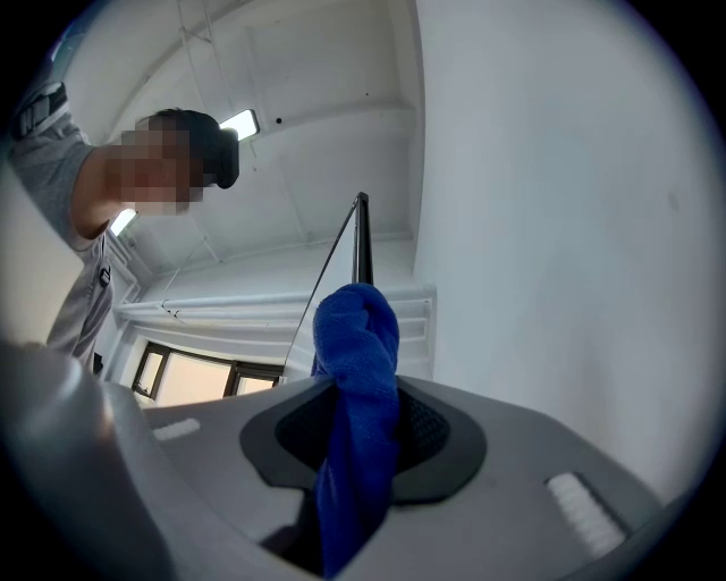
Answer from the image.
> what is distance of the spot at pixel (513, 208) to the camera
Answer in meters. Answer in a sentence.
From the lens, the spot at pixel (513, 208) is about 0.314 m away.
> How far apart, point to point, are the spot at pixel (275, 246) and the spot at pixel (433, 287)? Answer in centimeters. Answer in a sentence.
The straight-line distance between the spot at pixel (275, 246) and the spot at pixel (433, 287) is 221.5 cm.
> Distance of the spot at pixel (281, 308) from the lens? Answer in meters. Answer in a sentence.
The camera is separated from the spot at pixel (281, 308) by 1.171 m.
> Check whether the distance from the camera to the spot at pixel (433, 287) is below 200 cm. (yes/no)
Yes.
